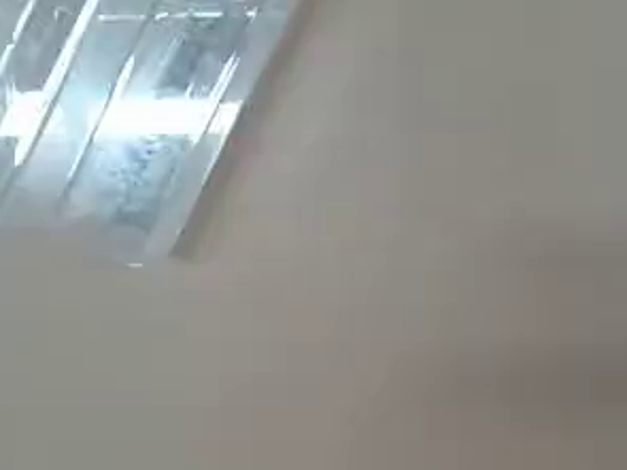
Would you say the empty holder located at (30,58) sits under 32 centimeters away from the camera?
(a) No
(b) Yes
a
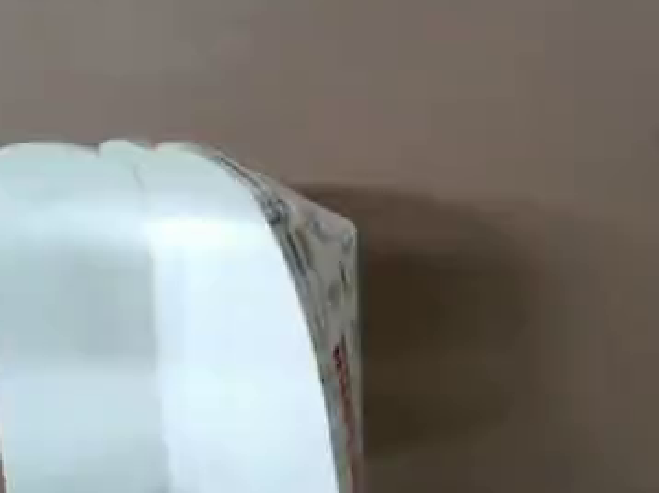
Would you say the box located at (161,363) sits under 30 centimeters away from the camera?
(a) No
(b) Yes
b
